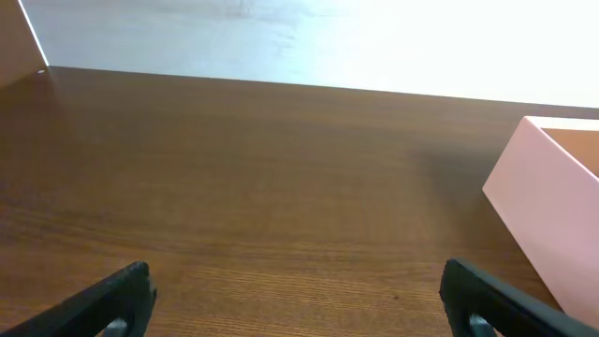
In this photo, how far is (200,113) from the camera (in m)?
0.499

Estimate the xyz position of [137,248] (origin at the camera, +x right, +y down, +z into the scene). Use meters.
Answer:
(-0.156, 0.076, 0.287)

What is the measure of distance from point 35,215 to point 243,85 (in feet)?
1.282

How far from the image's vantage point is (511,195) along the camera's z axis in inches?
13.01

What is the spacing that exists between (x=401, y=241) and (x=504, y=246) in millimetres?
108

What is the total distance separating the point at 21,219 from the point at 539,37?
0.792 meters

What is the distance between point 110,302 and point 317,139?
39.2 cm

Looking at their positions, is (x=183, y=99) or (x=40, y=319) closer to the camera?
(x=40, y=319)

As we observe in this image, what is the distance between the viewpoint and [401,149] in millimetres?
446

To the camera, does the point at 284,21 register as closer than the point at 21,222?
No

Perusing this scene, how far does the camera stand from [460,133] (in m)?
0.492

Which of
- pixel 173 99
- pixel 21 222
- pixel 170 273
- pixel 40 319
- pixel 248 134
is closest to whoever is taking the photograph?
pixel 40 319

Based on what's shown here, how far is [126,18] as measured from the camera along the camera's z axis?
1.840ft

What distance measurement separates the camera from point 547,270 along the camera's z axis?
0.278m

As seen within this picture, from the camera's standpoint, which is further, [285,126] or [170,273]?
[285,126]

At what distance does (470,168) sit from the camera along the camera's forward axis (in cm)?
41.8

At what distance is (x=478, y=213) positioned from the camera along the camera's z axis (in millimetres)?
348

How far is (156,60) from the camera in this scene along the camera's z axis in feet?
1.990

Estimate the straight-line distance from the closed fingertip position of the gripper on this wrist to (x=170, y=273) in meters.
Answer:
0.215

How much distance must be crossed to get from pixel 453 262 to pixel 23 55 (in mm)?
789

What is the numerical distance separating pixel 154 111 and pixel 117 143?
9.8 cm

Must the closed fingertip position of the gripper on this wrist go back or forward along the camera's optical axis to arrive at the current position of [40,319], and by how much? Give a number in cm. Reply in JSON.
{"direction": "back", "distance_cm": 3.5}

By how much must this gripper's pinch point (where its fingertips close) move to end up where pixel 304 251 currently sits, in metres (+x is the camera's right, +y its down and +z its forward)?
(0.005, 0.046, 0.200)

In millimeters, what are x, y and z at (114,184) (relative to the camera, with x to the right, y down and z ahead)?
(-218, 18, 354)

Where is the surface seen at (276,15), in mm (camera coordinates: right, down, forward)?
(-43, -274, 540)

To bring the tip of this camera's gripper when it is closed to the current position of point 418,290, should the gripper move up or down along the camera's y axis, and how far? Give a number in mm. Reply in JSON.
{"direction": "down", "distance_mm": 74}

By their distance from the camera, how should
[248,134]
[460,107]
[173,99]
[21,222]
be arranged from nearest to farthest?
[21,222] → [248,134] → [173,99] → [460,107]
